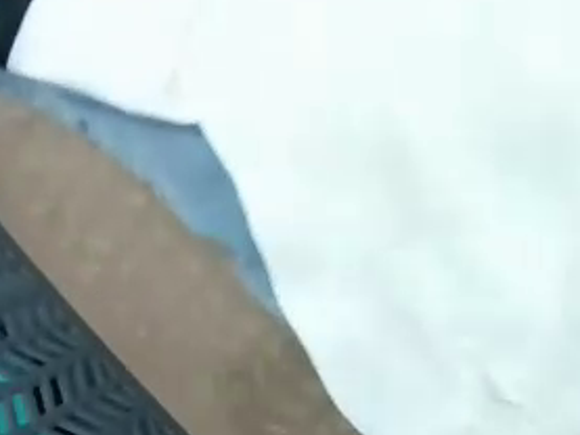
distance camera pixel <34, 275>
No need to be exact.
0.33 m
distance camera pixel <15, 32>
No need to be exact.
0.28 m
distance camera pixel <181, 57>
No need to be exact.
0.25 m
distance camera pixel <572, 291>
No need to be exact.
0.21 m
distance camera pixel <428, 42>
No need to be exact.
0.22 m
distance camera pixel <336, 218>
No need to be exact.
0.22 m
